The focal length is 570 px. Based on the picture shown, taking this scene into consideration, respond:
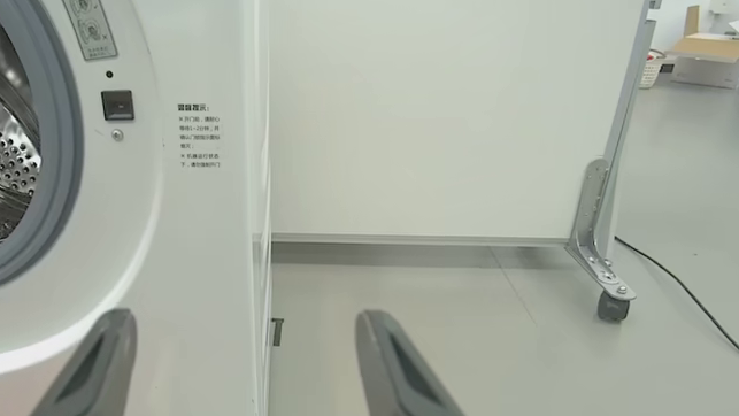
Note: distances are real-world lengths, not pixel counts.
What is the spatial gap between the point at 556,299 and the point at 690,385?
23.1cm

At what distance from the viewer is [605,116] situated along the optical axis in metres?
0.986

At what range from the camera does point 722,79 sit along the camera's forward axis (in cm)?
271.5

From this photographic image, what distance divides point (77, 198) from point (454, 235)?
770mm

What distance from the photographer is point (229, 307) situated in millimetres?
404

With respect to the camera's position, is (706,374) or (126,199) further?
(706,374)

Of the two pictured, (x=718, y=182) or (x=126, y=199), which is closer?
(x=126, y=199)

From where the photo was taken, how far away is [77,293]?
39.7cm

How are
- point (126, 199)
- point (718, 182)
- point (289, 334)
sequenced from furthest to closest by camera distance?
point (718, 182)
point (289, 334)
point (126, 199)

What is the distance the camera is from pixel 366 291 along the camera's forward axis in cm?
99.2

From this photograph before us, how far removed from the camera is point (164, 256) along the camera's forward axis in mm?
378

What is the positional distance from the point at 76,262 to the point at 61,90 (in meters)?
0.130

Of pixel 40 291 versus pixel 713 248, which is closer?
pixel 40 291

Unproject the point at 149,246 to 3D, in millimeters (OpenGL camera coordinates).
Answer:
(-151, -25, -373)

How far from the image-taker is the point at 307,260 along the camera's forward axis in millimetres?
1078

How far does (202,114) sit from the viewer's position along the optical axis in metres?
0.345

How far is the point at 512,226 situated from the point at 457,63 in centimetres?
30.2

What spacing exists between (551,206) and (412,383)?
3.294ft

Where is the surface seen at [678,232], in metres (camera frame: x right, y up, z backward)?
(0.595, -0.055, -1.295)

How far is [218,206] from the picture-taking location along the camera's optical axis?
0.371m

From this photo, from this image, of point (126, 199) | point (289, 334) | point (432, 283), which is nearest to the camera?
point (126, 199)

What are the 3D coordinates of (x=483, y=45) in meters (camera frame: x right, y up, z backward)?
(0.155, 0.233, -0.916)

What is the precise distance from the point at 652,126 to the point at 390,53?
1.388 metres
